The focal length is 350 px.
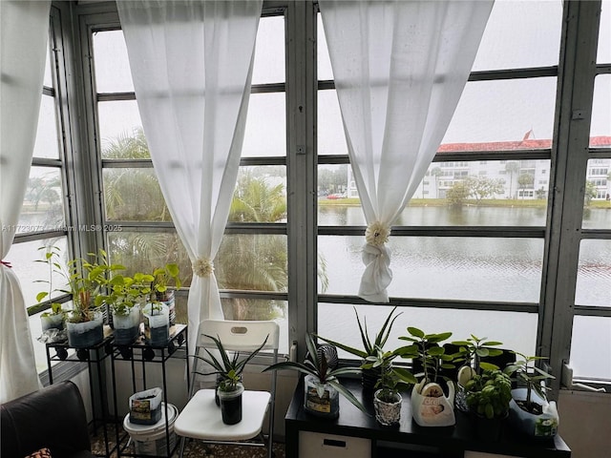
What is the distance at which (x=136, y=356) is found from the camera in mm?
2312

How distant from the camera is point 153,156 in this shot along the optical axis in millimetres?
2006

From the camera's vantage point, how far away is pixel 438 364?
5.34 ft

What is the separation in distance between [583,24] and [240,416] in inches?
101

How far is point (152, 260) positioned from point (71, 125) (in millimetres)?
980

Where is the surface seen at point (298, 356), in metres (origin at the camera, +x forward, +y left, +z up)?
(2.16, 0.04, -0.79)

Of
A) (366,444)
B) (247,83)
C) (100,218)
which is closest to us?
(366,444)

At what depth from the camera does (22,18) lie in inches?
68.4

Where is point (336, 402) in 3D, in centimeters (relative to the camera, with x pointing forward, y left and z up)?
(165, -15, -82)

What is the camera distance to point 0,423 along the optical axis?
1.39 metres

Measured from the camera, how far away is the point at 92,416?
2320mm

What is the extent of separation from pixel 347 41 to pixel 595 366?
2.21m

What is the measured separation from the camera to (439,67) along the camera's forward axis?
1734mm

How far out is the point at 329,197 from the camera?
6.76 ft

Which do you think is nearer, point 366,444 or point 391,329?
point 366,444

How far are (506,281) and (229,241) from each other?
1.63 m

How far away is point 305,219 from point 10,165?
1511 mm

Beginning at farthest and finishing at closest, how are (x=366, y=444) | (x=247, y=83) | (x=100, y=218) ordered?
1. (x=100, y=218)
2. (x=247, y=83)
3. (x=366, y=444)

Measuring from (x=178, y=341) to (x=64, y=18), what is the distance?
2.08m

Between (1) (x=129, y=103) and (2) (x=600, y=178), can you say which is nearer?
(2) (x=600, y=178)

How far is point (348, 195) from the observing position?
204cm

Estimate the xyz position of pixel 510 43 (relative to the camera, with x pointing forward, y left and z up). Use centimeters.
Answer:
(182, -107, 97)
